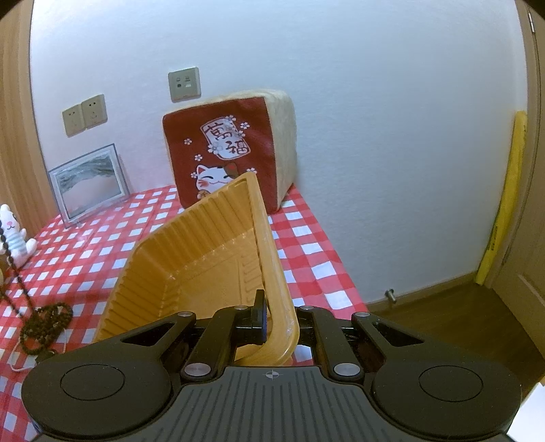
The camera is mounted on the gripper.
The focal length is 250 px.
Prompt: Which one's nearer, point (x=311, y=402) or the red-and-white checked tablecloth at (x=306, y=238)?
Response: Comparing point (x=311, y=402) with the red-and-white checked tablecloth at (x=306, y=238), the nearer to the camera is point (x=311, y=402).

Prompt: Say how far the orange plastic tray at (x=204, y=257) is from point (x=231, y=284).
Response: Point (x=231, y=284) lies at a distance from the orange plastic tray at (x=204, y=257) of about 9.0 centimeters.

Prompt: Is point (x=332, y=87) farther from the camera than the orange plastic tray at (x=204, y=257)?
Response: yep

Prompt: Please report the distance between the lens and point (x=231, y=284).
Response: Relative to the camera, point (x=231, y=284) sits at a depth of 24.1 centimeters.

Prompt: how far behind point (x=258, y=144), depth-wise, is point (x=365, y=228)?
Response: Relative to point (x=258, y=144), point (x=365, y=228) is further back by 46.5 centimeters.

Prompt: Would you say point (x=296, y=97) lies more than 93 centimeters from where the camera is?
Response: nope

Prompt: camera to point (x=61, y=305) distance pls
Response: Relative to the camera, point (x=61, y=305) sits at a depth of 29.8 centimeters.

